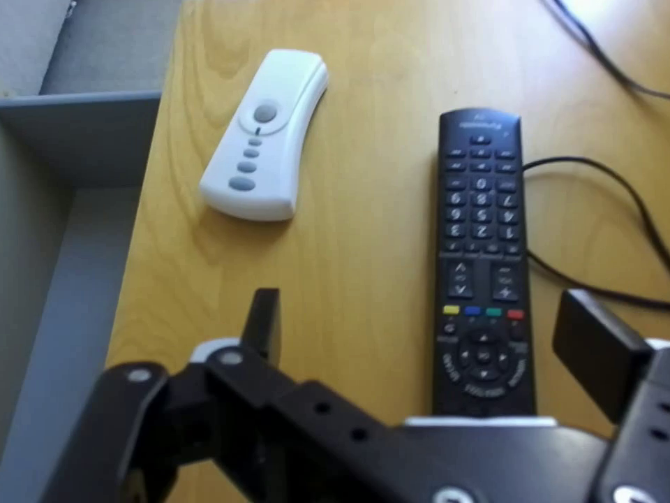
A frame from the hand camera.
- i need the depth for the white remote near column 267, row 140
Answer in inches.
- 12.6 inches.
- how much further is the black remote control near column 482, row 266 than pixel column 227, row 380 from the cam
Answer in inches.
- 6.8 inches.
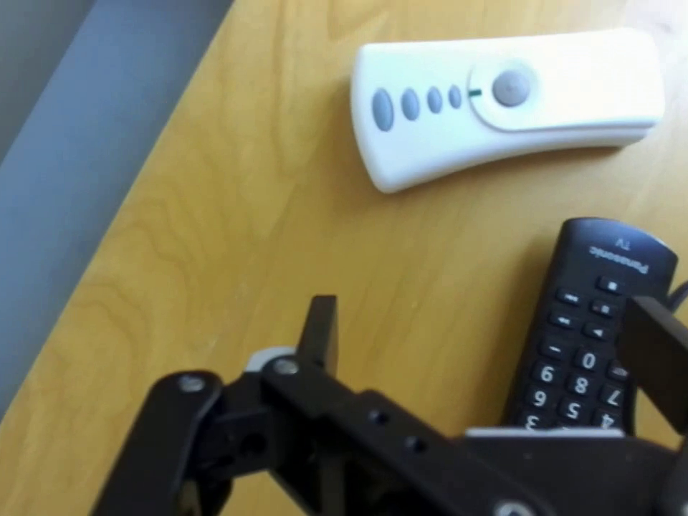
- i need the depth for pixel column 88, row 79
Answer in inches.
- 19.7 inches.
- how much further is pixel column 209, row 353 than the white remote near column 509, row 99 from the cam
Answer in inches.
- 1.4 inches.
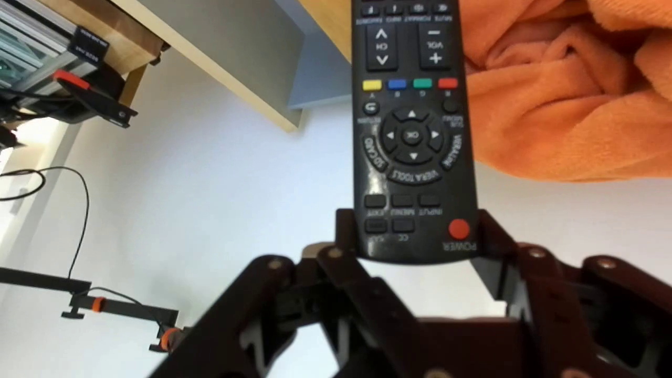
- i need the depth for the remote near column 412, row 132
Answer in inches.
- 6.0 inches.
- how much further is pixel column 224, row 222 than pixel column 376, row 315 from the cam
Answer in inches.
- 25.0 inches.
